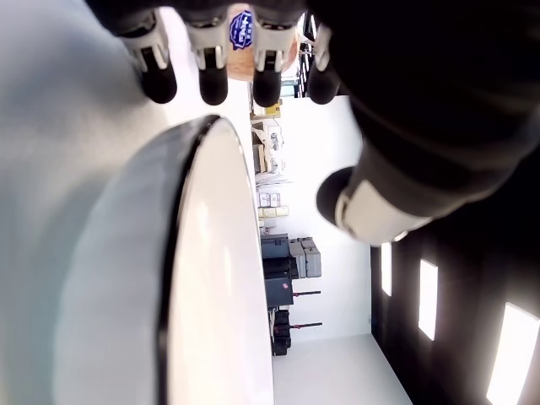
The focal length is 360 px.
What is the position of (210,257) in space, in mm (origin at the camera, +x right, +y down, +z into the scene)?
(-27, 25, 162)

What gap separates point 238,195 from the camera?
15.9 cm

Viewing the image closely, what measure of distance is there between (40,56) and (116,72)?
4.5 centimetres

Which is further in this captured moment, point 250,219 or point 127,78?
point 250,219

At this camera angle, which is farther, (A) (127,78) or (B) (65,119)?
(A) (127,78)

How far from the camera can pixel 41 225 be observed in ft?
0.20

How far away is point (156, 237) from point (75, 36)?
0.07 meters

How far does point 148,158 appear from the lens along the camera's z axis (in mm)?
61

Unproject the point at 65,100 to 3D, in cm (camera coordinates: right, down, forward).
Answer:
(-4.9, -2.5, 7.1)

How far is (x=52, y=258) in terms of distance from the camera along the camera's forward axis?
64mm

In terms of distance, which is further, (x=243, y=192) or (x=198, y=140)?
(x=243, y=192)

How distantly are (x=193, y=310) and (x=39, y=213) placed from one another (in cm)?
10.2

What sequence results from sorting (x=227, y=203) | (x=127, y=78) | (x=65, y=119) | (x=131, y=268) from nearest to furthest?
(x=131, y=268), (x=65, y=119), (x=127, y=78), (x=227, y=203)

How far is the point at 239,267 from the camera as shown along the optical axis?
0.18 meters

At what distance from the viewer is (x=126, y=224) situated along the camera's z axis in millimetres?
49

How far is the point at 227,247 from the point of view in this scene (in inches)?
6.68

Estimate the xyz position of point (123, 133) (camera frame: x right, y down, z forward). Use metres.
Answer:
(-0.048, -0.023, 0.109)

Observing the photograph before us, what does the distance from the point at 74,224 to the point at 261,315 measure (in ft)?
0.48

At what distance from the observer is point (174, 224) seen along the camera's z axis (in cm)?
4.6

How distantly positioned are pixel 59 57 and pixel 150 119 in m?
0.07

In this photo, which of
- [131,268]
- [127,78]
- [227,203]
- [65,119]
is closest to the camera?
[131,268]

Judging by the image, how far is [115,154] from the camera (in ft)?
0.33

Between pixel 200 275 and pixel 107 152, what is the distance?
0.08 metres
